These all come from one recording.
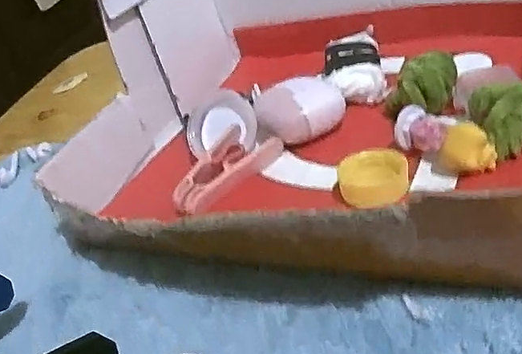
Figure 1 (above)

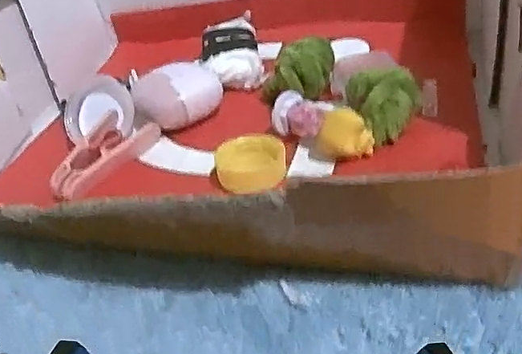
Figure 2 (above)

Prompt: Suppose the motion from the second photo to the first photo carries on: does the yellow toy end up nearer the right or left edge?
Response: right

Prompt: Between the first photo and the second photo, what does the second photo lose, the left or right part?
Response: left

